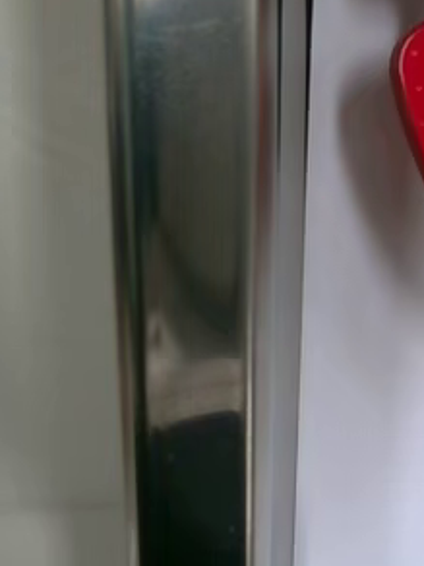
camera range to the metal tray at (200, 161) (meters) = 0.07
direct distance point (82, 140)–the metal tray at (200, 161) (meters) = 0.04
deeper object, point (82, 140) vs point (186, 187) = point (82, 140)
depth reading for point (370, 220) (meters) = 0.11
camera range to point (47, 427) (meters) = 0.11
